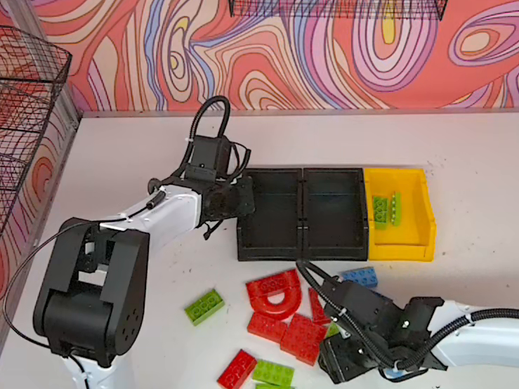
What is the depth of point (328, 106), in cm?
127.5
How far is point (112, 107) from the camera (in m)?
1.27
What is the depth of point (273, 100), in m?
1.27
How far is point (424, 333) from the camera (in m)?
0.60
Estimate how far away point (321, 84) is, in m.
1.24
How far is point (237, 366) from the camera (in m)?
0.84
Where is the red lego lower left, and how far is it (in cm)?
(242, 364), 84.0 cm
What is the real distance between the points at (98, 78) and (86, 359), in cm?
82.1
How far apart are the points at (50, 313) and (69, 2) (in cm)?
74.6
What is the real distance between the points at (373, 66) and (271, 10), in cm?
27.3
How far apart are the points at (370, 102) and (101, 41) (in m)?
0.64
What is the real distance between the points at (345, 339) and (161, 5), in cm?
75.3
